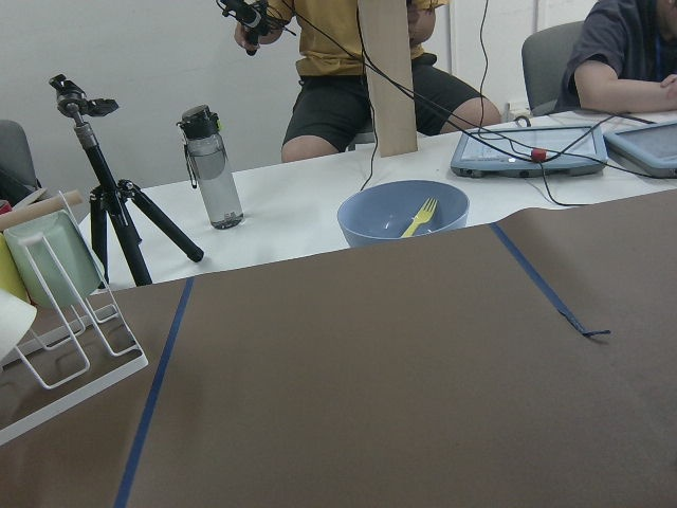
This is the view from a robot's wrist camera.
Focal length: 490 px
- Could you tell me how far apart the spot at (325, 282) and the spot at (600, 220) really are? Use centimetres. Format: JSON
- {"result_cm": 27.4}
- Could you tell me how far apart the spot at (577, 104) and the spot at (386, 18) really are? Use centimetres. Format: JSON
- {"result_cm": 43.2}
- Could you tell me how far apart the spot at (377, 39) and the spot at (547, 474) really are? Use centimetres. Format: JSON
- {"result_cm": 78.6}
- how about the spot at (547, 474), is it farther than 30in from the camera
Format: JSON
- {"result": false}
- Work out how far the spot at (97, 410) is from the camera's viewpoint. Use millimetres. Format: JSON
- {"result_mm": 425}
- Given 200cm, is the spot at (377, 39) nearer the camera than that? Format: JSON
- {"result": true}
